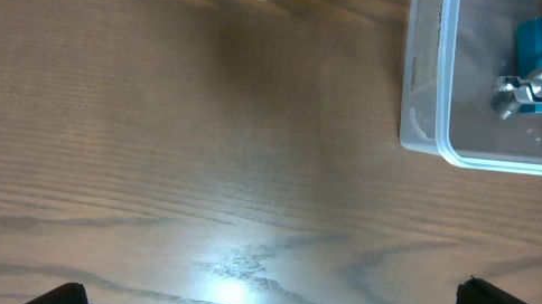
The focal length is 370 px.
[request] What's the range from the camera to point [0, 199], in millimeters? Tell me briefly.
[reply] Roughly 307 millimetres.
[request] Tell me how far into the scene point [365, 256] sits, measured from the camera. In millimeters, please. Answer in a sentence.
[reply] That's 315 millimetres.
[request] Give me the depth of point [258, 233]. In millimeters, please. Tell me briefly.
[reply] About 313 millimetres from the camera.
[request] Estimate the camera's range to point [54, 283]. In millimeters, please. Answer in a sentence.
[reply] I'd estimate 309 millimetres.
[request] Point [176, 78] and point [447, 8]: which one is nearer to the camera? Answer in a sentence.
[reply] Point [447, 8] is nearer the lens.
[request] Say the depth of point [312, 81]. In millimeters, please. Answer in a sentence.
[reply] It's roughly 313 millimetres from the lens.
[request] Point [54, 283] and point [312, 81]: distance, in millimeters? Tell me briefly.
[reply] Looks like 282 millimetres.
